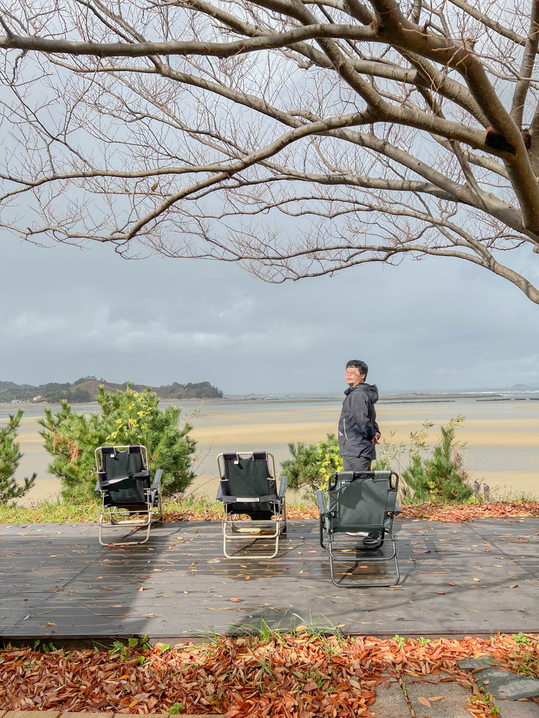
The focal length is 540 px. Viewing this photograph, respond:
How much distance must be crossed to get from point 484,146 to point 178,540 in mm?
4803

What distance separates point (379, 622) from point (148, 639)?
4.92ft

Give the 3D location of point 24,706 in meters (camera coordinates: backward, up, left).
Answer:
(-2.77, -1.78, 1.25)

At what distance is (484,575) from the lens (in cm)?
452

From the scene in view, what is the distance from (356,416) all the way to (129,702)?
122 inches

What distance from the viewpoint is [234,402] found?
70438mm

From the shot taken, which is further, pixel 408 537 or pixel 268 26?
pixel 408 537

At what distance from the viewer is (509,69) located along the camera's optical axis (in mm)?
3525

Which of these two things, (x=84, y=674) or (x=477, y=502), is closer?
(x=84, y=674)

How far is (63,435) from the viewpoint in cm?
870

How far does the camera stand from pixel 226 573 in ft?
15.6

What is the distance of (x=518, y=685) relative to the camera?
283 cm

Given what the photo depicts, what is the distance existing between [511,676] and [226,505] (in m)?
2.88

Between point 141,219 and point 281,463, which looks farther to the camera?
point 281,463

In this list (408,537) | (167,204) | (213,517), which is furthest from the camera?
(213,517)

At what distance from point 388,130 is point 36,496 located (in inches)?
418

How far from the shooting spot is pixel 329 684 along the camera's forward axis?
2.87 metres

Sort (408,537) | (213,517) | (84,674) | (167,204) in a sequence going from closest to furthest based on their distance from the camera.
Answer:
(84,674) → (167,204) → (408,537) → (213,517)

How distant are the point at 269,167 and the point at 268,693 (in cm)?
537

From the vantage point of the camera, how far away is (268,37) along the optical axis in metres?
2.96

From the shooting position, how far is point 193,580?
15.0ft

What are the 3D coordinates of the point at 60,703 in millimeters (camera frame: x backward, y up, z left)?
(-2820, -1795, 1088)

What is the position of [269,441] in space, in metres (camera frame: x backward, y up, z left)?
(-20.91, -3.20, 0.01)
